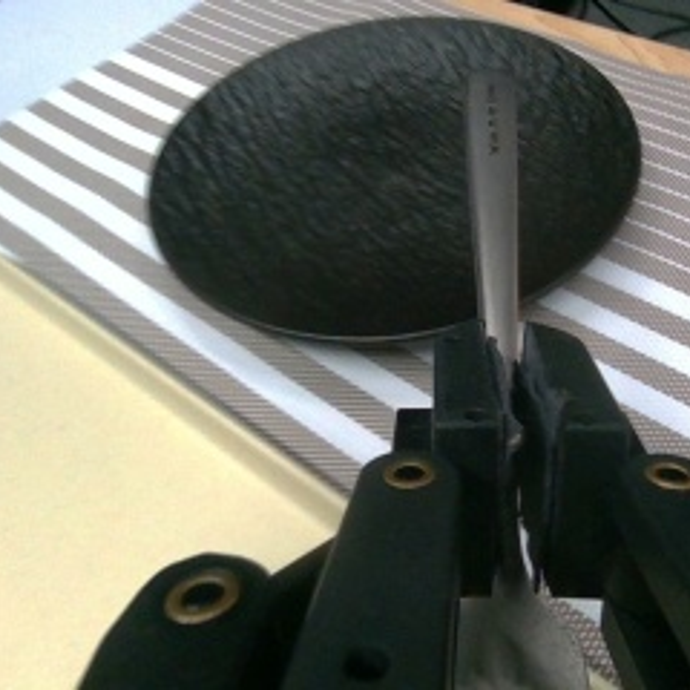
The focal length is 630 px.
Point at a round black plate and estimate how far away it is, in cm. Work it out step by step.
Location: (309, 179)
Endpoints: (164, 252), (622, 100)
Apparent size = sqrt((622 - 164)**2 + (252 - 100)**2) = 483 px
Physical size ~ 20.2 cm
Distance = focal length * physical size / apparent size = 630 * 20.2 / 483 = 26.3 cm
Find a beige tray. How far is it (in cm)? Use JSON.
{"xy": [41, 470], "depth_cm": 21.1}
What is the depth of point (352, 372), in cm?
23.0
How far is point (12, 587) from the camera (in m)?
0.189
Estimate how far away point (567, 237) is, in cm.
23.4
